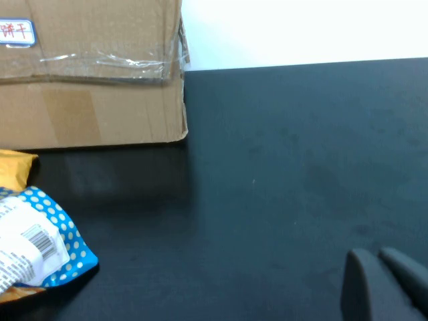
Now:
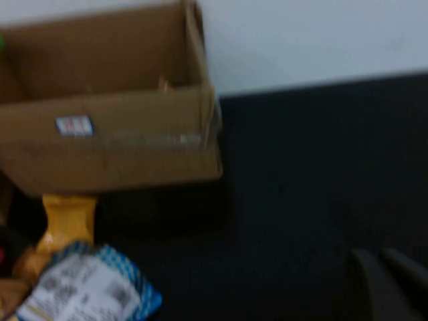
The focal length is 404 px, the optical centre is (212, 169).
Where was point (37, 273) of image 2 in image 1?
out of view
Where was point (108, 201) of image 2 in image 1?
[48, 158]
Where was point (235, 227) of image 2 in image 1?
[198, 189]
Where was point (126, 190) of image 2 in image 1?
[73, 149]
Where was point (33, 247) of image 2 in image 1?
out of view
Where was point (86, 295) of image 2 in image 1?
out of view
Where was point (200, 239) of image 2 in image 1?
[155, 200]
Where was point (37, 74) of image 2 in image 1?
out of view
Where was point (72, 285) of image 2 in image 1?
out of view
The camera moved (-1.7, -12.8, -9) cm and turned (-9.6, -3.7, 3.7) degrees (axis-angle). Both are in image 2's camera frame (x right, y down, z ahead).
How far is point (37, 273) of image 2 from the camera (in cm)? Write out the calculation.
Same point in image 1: out of view, so can't triangulate
Depth by eye ≈ 49.8 cm
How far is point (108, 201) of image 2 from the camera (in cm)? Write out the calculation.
Same point in image 1: (48, 158)
Lens distortion: small
Without the rotation = (48, 158) rotated by (9.6, 3.7, -3.7) degrees = (73, 100)
Parallax in y = 100 - 201 = -101 px
Pixels from centre = 100 - 169 = -69 px
Depth = (focal length * move down - pixels from centre * move ahead) / parallax = (404 * (-12.8) - (-69) * (-9)) / (-101) = (-5171.2 - 621) / (-101) = -5792.2 / (-101) = 57.3 cm
